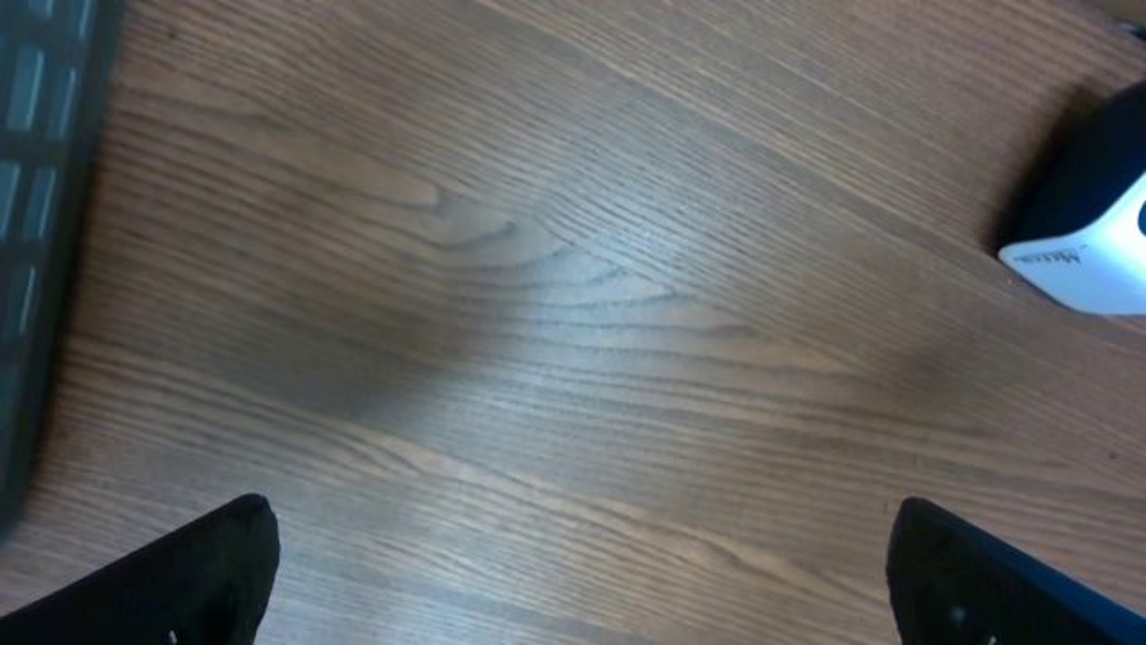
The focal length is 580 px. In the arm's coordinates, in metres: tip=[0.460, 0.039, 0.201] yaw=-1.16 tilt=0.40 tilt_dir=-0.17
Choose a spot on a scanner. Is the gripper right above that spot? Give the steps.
Scanner: pixel (1089, 224)
Where the gripper would land: (482, 340)
Error right in the picture ≈ 0.307 m
Error up in the picture ≈ 0.063 m
Picture right, in the arm's axes = (cos(yaw), sin(yaw)) = (cos(-1.16), sin(-1.16)) = (0.399, -0.917)
Picture up, in the arm's axes = (-sin(yaw), cos(yaw)) = (0.917, 0.399)
Move = error right × picture right + error up × picture up = 0.307 × (0.399, -0.917) + 0.063 × (0.917, 0.399) = (0.180, -0.256) m
Target = tip + move = (0.460, 0.039) + (0.180, -0.256) = (0.640, -0.217) m
Distance to move = √(0.180² + (-0.256)²) = 0.313 m
Lined up (within 0.02 m)? 0.313 ≥ 0.02, so no
